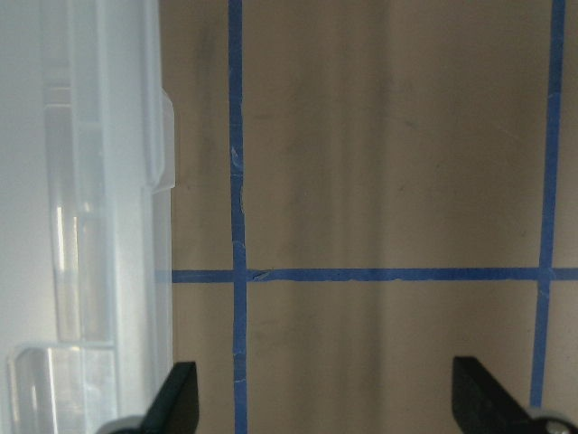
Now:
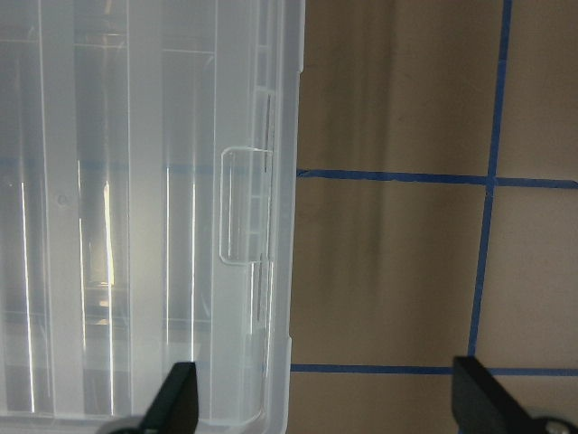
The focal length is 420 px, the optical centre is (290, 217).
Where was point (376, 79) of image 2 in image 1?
[362, 131]
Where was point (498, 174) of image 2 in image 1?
[555, 264]
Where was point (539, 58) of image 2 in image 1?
out of view
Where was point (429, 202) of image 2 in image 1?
[452, 310]
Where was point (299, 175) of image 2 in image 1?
[252, 282]
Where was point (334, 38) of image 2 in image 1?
[295, 73]
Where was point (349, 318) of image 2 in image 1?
out of view
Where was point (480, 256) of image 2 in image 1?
[534, 384]
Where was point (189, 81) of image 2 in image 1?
[70, 153]
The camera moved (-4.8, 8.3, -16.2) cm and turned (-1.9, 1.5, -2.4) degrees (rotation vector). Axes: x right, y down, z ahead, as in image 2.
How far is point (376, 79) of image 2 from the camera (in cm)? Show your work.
Match in image 1: (362, 131)
Lens distortion: small
With the camera's turn undone = (362, 131) rotated by (1.9, -1.5, 2.4) degrees = (355, 120)
Disparity in y = 120 - 79 = 41 px
Pixels from centre = 120 - 217 = -97 px
Depth = (focal length × move down - pixels from centre × move ahead) / disparity = (420 × 8.3 - (-97) × (-16.2)) / 41 = (3486 - 1571.4) / 41 = 1914.6 / 41 = 46.7 cm
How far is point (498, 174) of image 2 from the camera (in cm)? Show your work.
Match in image 1: (555, 264)
Lens distortion: small
With the camera's turn undone = (555, 264) rotated by (1.9, -1.5, 2.4) degrees = (537, 260)
Disparity in y = 260 - 174 = 86 px
Pixels from centre = 260 - 217 = 43 px
Depth = (focal length × move down - pixels from centre × move ahead) / disparity = (420 × 8.3 - 43 × (-16.2)) / 86 = (3486 - (-696.6)) / 86 = 4182.6 / 86 = 48.6 cm
